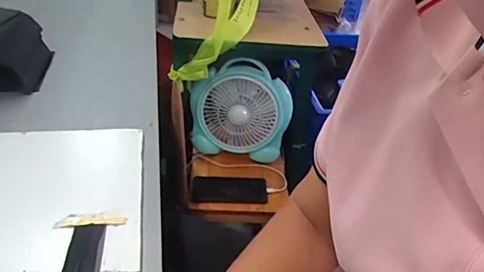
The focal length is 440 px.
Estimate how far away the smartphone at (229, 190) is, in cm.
100.0
